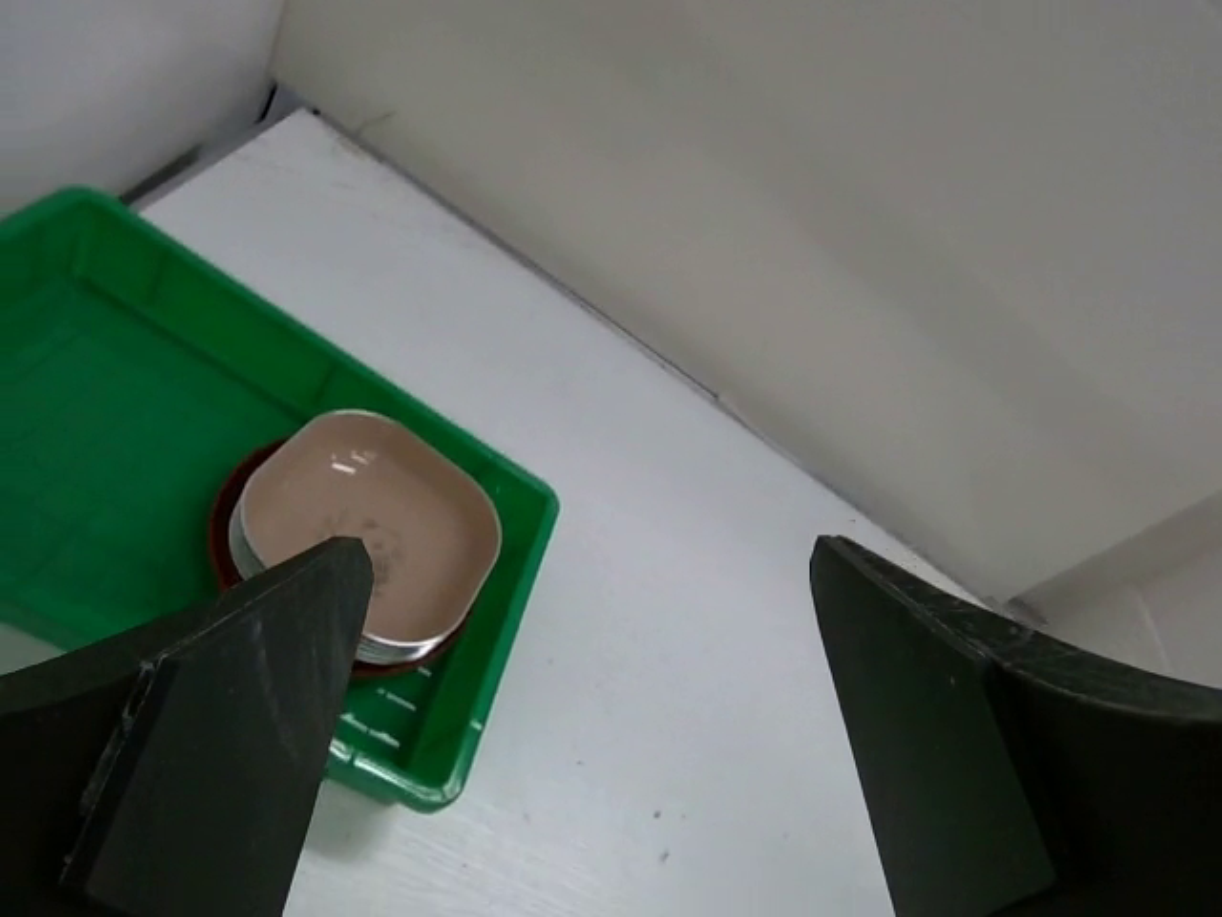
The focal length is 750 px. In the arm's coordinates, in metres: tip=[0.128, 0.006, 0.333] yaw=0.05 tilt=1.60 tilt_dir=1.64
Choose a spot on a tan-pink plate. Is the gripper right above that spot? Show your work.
Tan-pink plate: at (358, 476)
Spot straight below the gripper: (206, 878)
Gap right in the image ≈ 0.009 m
Gap up in the image ≈ 0.228 m
Image right, in the arm's axes = (cos(yaw), sin(yaw)) = (cos(0.05), sin(0.05)) = (0.999, 0.050)
Image up, in the arm's axes = (-sin(yaw), cos(yaw)) = (-0.050, 0.999)
Move = gap right × image right + gap up × image up = 0.009 × (0.999, 0.050) + 0.228 × (-0.050, 0.999) = (-0.002, 0.228) m
Target = tip + move = (0.128, 0.006) + (-0.002, 0.228) = (0.126, 0.234) m
Distance to move = √((-0.002)² + 0.228²) = 0.228 m
Lined up (within 0.02 m)? 0.228 ≥ 0.02, so no
